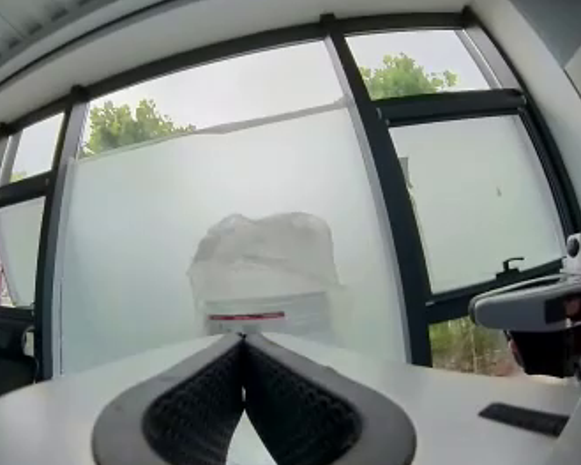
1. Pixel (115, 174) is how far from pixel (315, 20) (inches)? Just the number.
56.4
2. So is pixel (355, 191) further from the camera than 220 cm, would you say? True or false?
False
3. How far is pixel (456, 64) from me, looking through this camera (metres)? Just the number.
1.236
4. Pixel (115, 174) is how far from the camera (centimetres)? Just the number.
120.7
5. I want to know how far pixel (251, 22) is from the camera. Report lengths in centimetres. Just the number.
122.1
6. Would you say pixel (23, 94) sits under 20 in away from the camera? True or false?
False
